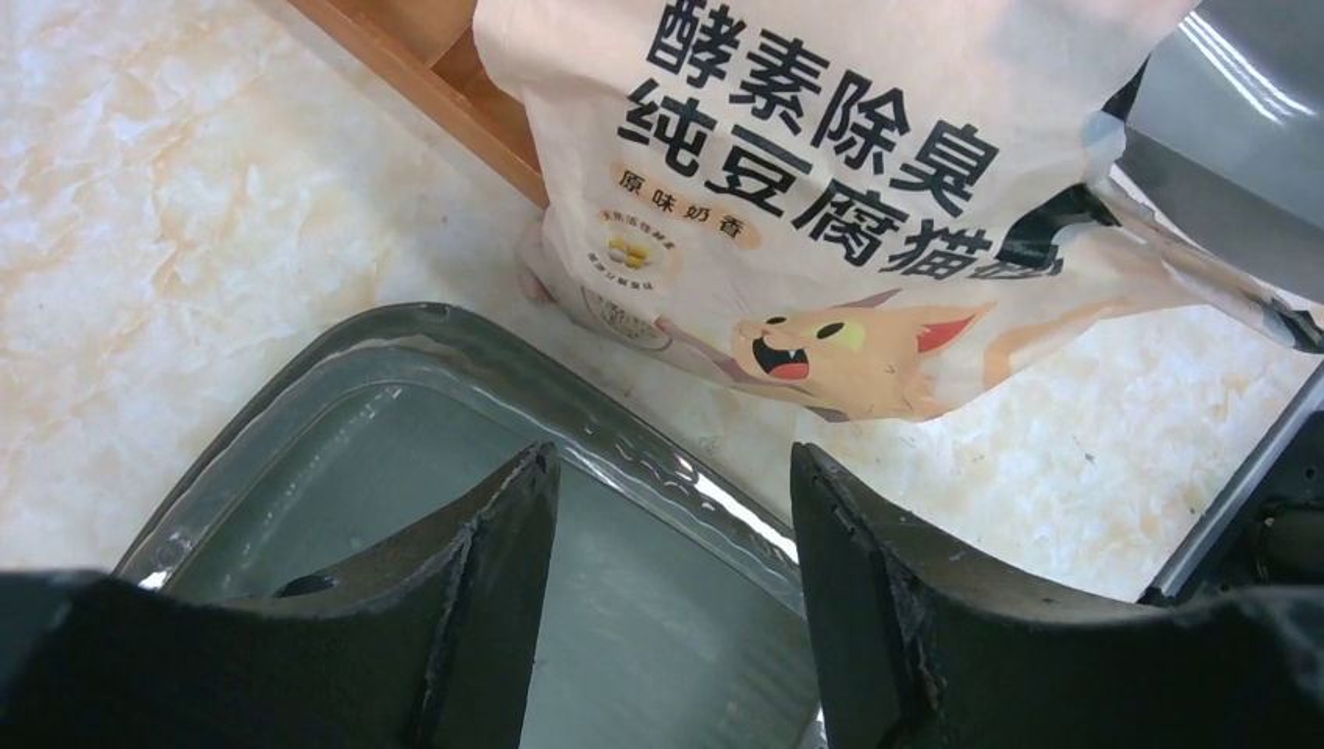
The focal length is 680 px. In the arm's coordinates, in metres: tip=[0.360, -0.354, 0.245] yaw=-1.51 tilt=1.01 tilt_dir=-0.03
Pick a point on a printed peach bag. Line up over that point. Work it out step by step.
Printed peach bag: pixel (843, 227)
Spot straight below the gripper: (630, 462)
Error right in the picture: about 0.058 m
Error up in the picture: about 0.072 m
Picture right, in the arm's axes = (cos(yaw), sin(yaw)) = (cos(-1.51), sin(-1.51)) = (0.061, -0.998)
Picture up, in the arm's axes = (-sin(yaw), cos(yaw)) = (0.998, 0.061)
Move = error right * picture right + error up * picture up = 0.058 * (0.061, -0.998) + 0.072 * (0.998, 0.061) = (0.075, -0.053) m
Goal = tip + move = (0.360, -0.354) + (0.075, -0.053) = (0.435, -0.407) m
Length of the move = sqrt(0.075^2 + (-0.053)^2) = 0.092 m
Lined up before the move (within 0.02 m)? 0.092 >= 0.02, so no
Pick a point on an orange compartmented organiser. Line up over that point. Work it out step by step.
Orange compartmented organiser: pixel (430, 77)
Spot straight below the gripper: (630, 462)
Error right in the picture: about -0.095 m
Error up in the picture: about 0.186 m
Picture right, in the arm's axes = (cos(yaw), sin(yaw)) = (cos(-1.51), sin(-1.51)) = (0.061, -0.998)
Picture up, in the arm's axes = (-sin(yaw), cos(yaw)) = (0.998, 0.061)
Move = error right * picture right + error up * picture up = -0.095 * (0.061, -0.998) + 0.186 * (0.998, 0.061) = (0.180, 0.106) m
Goal = tip + move = (0.360, -0.354) + (0.180, 0.106) = (0.540, -0.248) m
Length of the move = sqrt(0.180^2 + 0.106^2) = 0.209 m
Lined up before the move (within 0.02 m)? 0.209 >= 0.02, so no
